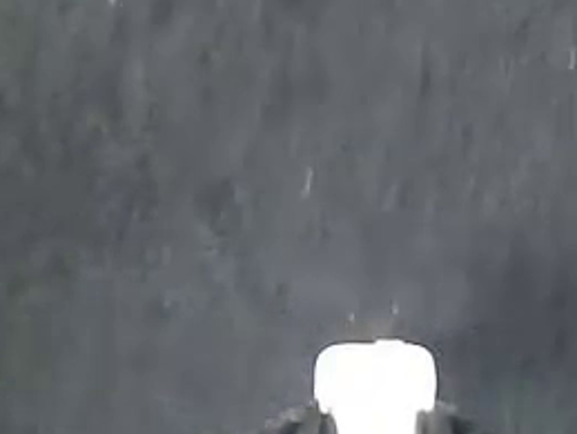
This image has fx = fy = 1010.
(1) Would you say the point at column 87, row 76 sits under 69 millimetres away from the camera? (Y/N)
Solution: N
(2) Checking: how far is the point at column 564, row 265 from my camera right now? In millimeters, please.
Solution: 148 millimetres
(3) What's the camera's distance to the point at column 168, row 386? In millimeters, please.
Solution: 161 millimetres
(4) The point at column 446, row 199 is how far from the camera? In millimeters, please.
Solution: 149 millimetres
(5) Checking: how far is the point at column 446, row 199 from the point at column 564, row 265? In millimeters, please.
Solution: 20 millimetres
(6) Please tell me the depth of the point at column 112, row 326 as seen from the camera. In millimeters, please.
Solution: 161 millimetres
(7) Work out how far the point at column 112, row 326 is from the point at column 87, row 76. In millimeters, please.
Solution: 38 millimetres
